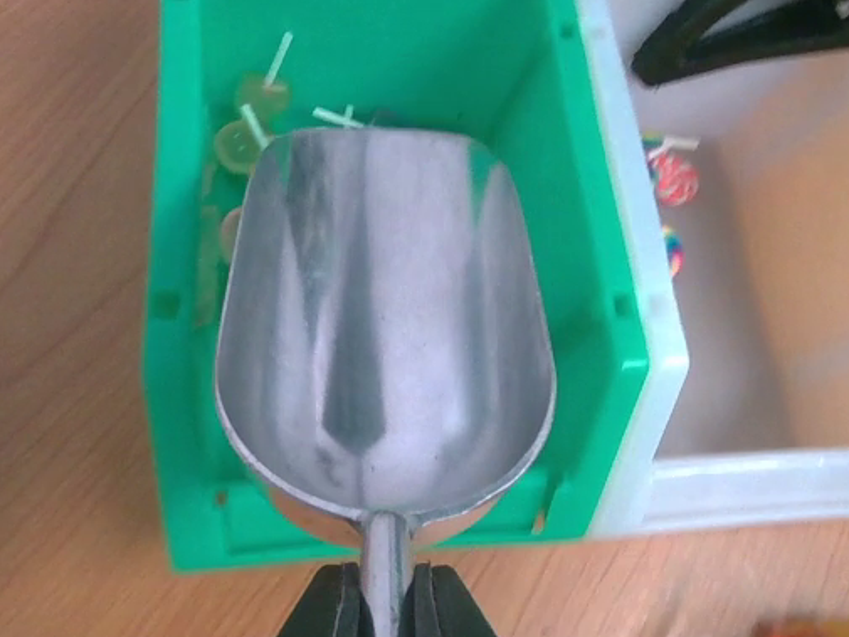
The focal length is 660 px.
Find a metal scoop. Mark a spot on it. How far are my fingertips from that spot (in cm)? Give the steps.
Where the fingertips would meet: pixel (388, 606), depth ≈ 9.5 cm
Metal scoop: pixel (384, 379), depth ≈ 11.8 cm
Forward = object depth − fingertip depth = 11.8 − 9.5 = 2.3 cm
Right of the fingertips ≈ -0.1 cm
Down from the fingertips ≈ -3.3 cm
Straight-line distance = √(forward² + right² + down²) = √(2.3² + (-0.1)² + (-3.3)²) = 4.0 cm
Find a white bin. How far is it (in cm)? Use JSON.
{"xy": [799, 421], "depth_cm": 25.7}
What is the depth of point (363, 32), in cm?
21.9
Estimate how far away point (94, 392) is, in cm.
21.2
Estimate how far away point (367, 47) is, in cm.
22.4
